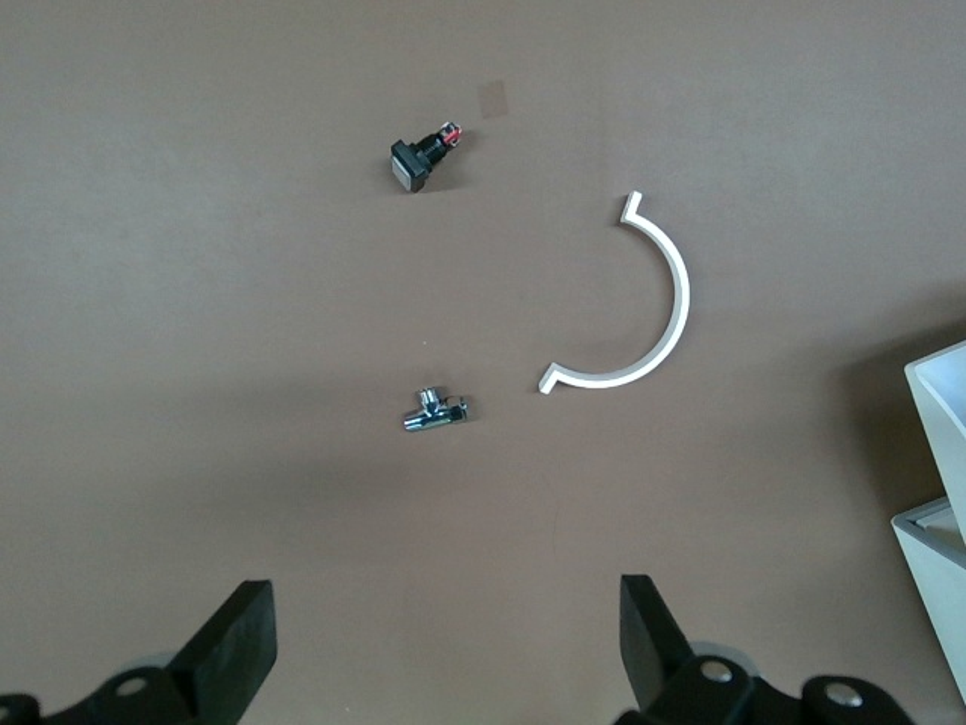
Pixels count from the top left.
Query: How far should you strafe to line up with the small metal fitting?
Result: left 1.5 inches
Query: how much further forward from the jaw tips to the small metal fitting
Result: 15.0 inches
